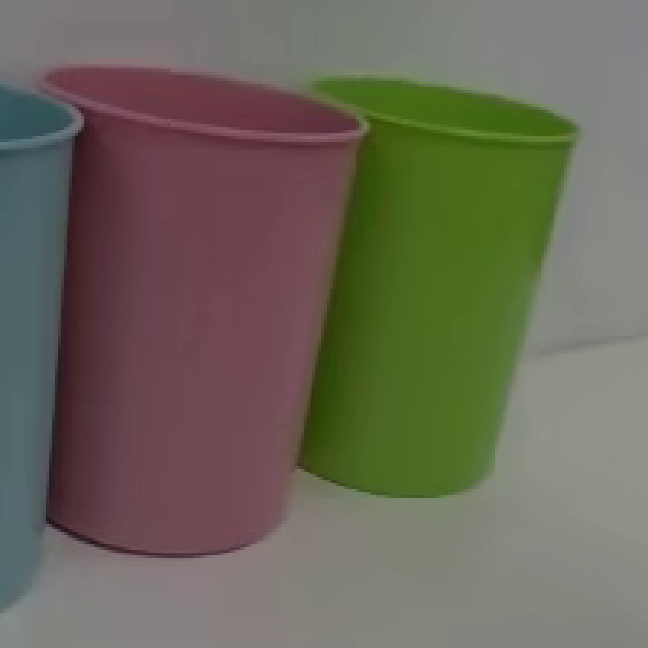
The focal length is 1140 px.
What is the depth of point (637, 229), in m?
0.945
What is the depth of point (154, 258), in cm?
52.2
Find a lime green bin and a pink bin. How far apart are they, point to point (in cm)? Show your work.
Lime green bin: at (446, 232), depth: about 62.1 cm
Pink bin: at (201, 250), depth: about 52.3 cm
Gap in the image plane: about 12.8 cm
Depth gap = 62.1 - 52.3 = 9.8 cm
Total distance = sqrt(gap in the image plane^2 + depth gap^2) = sqrt(12.8^2 + 9.8^2) = 16.1 cm
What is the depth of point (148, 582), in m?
0.573
